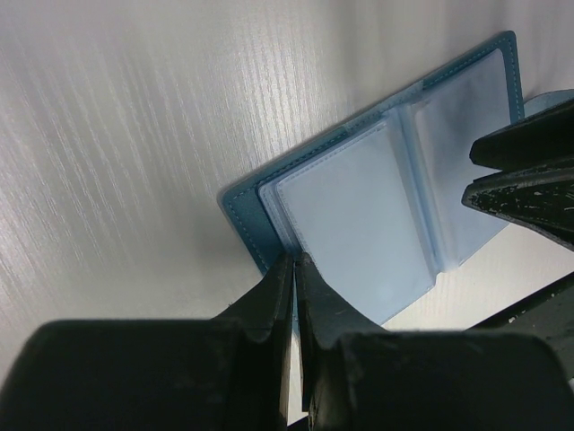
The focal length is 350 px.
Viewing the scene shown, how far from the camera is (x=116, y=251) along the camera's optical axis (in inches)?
4.84

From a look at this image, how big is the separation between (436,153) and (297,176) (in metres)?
0.070

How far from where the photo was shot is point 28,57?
9.6 cm

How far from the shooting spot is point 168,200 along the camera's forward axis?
0.125 metres

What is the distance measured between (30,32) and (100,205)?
0.052m

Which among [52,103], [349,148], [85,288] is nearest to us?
[52,103]

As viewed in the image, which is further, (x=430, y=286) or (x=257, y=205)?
(x=430, y=286)

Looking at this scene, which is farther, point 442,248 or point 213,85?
point 442,248

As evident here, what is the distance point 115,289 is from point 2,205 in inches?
1.73

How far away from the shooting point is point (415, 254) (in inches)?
7.00

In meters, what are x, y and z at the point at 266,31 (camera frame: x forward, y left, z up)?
(0.120, 0.009, 0.063)

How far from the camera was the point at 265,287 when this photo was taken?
0.336ft

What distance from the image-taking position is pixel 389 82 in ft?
0.480

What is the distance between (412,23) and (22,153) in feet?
0.484

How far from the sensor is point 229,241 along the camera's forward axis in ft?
0.457

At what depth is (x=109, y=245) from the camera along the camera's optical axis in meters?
0.121

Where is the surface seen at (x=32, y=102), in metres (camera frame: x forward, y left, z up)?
(0.100, 0.075, 0.033)

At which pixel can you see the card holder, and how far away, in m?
(359, 206), 0.154 m
